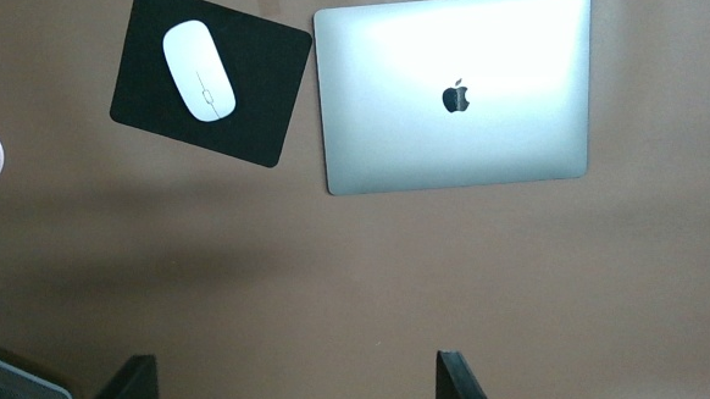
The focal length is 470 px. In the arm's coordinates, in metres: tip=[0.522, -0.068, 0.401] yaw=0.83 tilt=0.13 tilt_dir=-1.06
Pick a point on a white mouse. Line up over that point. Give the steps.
White mouse: at (192, 54)
Going straight down, the gripper lands at: (334, 164)
Offset right in the picture ≈ -0.154 m
Offset up in the picture ≈ 0.128 m
Picture right, in the arm's axes = (cos(yaw), sin(yaw)) = (cos(0.83), sin(0.83)) = (0.675, 0.738)
Picture up, in the arm's axes = (-sin(yaw), cos(yaw)) = (-0.738, 0.675)
Move = offset right × picture right + offset up × picture up = -0.154 × (0.675, 0.738) + 0.128 × (-0.738, 0.675) = (-0.198, -0.027) m
New position = tip + move = (0.522, -0.068) + (-0.198, -0.027) = (0.324, -0.095) m
Length of the move = √((-0.198)² + (-0.027)²) = 0.200 m
Lined up already (within 0.02 m)? 0.200 ≥ 0.02, so no
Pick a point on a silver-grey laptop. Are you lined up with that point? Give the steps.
Silver-grey laptop: at (449, 93)
Going straight down, the gripper lands at: (334, 164)
Offset right in the picture ≈ 0.132 m
Offset up in the picture ≈ 0.080 m
Picture right, in the arm's axes = (cos(yaw), sin(yaw)) = (cos(0.83), sin(0.83)) = (0.675, 0.738)
Picture up, in the arm's axes = (-sin(yaw), cos(yaw)) = (-0.738, 0.675)
Move = offset right × picture right + offset up × picture up = 0.132 × (0.675, 0.738) + 0.080 × (-0.738, 0.675) = (0.030, 0.151) m
New position = tip + move = (0.522, -0.068) + (0.030, 0.151) = (0.552, 0.083) m
Length of the move = √(0.030² + 0.151²) = 0.154 m
Lined up (within 0.02 m)? 0.154 ≥ 0.02, so no
